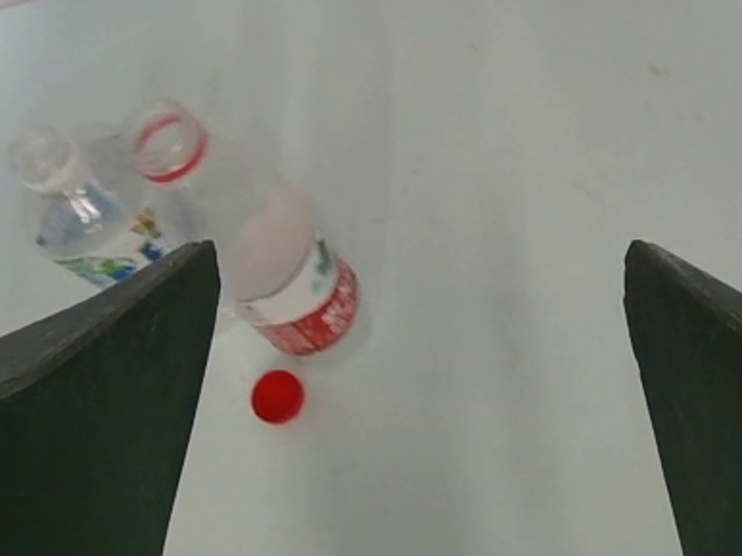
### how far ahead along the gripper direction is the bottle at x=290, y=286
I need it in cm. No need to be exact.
11 centimetres

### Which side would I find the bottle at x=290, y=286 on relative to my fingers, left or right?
left

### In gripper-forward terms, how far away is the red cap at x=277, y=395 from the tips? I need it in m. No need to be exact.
0.10 metres

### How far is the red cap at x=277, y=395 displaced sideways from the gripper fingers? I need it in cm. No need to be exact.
left: 9 centimetres

